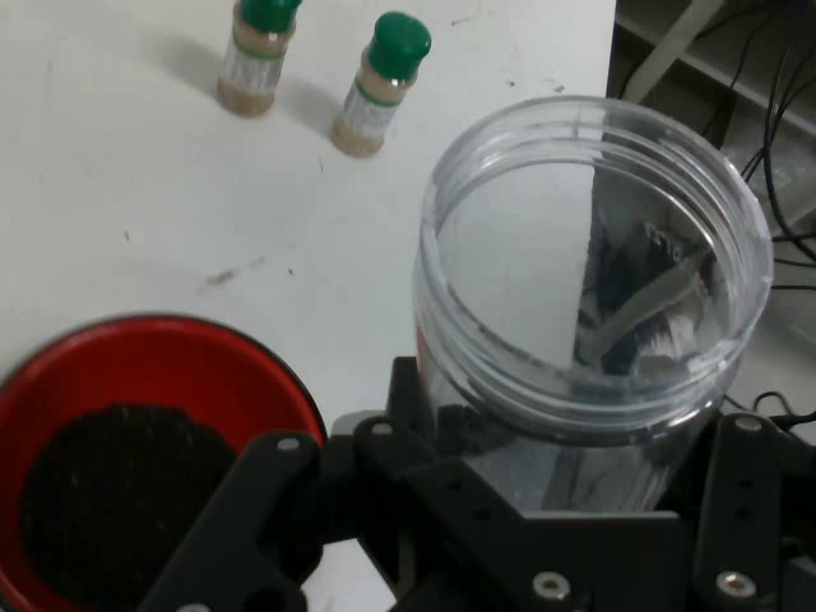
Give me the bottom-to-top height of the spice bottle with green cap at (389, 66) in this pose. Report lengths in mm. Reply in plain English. It stands 101 millimeters high.
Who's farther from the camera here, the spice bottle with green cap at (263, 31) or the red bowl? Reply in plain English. Looks like the spice bottle with green cap.
